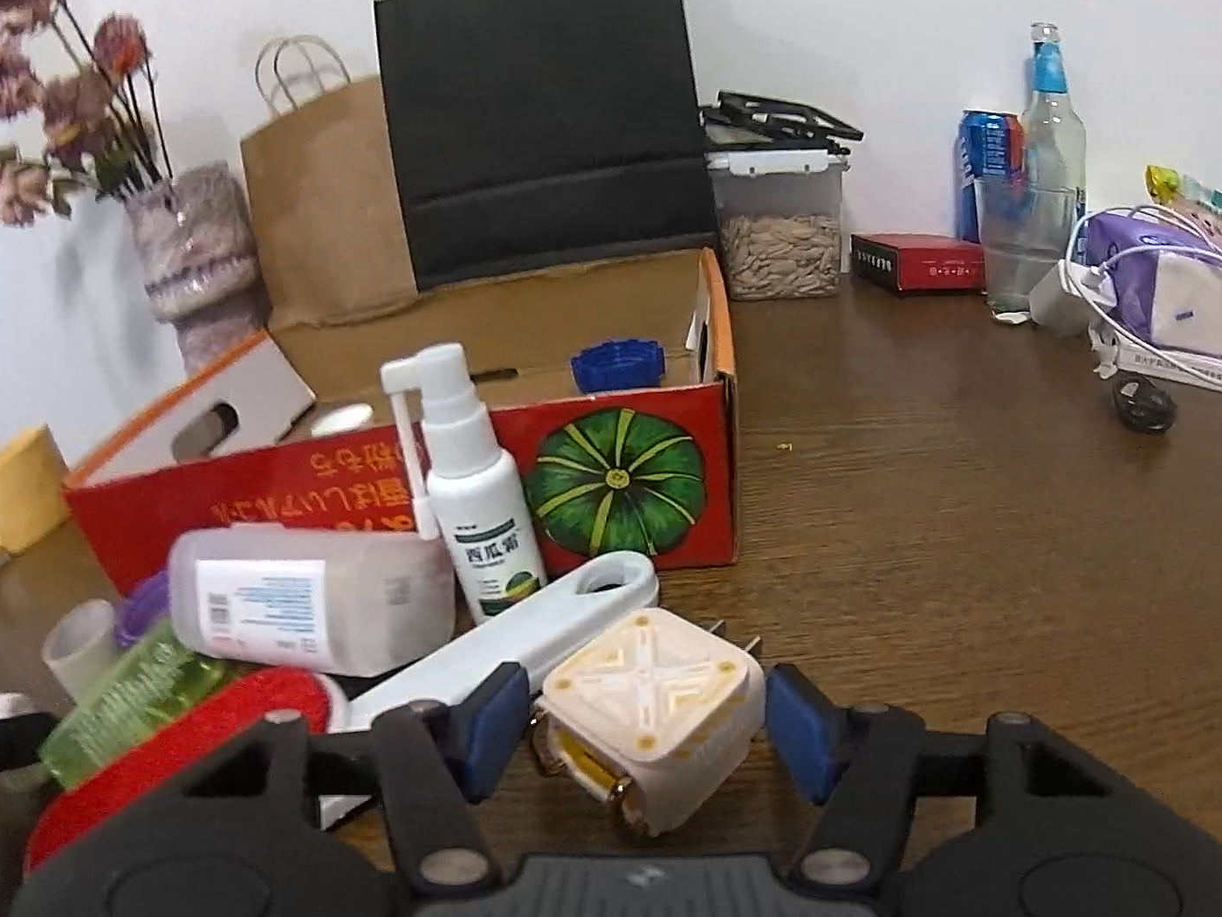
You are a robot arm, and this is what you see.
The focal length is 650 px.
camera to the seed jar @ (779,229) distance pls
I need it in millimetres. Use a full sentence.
From the viewpoint of this photo, the seed jar @ (779,229) is 475 millimetres away.

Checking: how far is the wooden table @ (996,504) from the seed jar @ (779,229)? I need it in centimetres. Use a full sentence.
The distance of the wooden table @ (996,504) from the seed jar @ (779,229) is about 32.8 centimetres.

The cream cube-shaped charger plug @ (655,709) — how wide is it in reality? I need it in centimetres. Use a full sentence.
The real-world width of the cream cube-shaped charger plug @ (655,709) is close to 4.2 centimetres.

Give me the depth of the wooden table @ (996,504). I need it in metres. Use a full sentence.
Seen from the camera, the wooden table @ (996,504) lies at a depth of 0.240 metres.

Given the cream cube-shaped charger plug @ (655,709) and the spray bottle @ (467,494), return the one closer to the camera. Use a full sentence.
Depth-wise, of the cream cube-shaped charger plug @ (655,709) and the spray bottle @ (467,494), the nearer is the cream cube-shaped charger plug.

